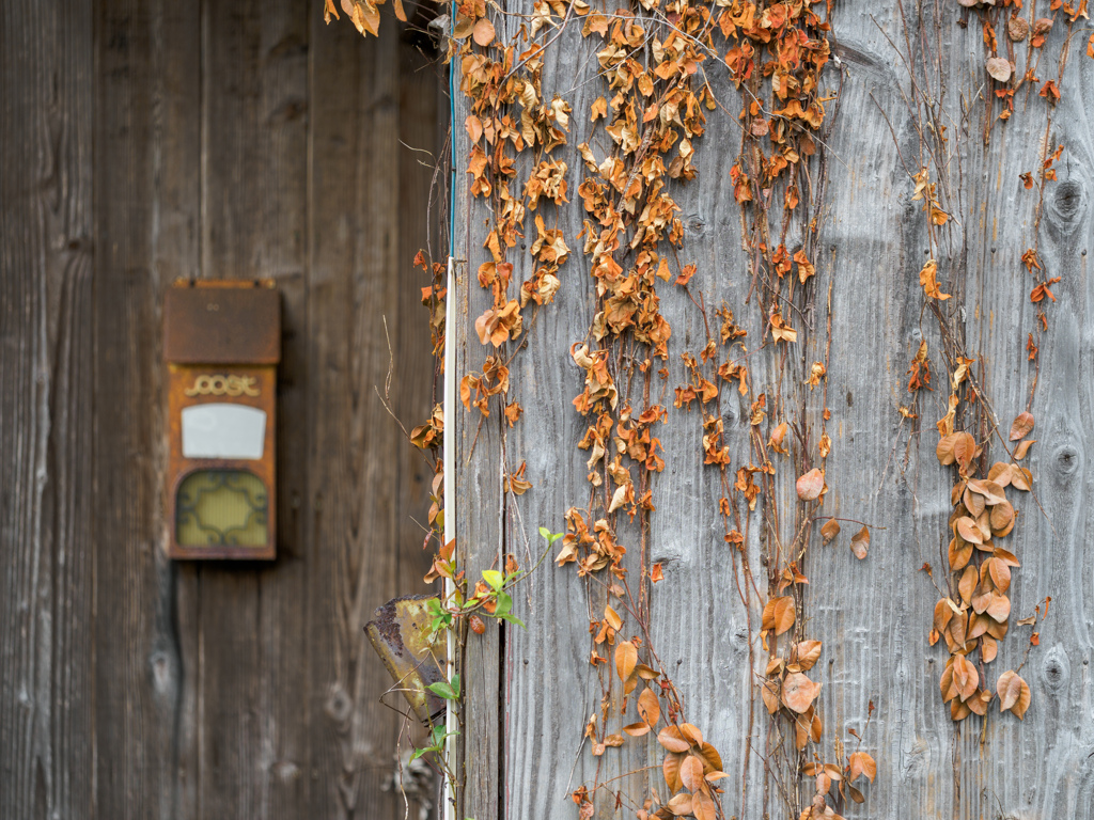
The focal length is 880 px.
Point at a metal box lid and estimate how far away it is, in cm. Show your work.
Pixel: (222, 322)
Opposite edges: (163, 322), (280, 322)
Span in pixels = 280 - 163 = 117 px
True span ~ 16.0 cm
Distance = focal length * true span / span in pixels = 880 * 16.0 / 117 = 120.3 cm
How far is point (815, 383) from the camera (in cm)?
91.6
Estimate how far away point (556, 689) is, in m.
0.91
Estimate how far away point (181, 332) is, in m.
1.20
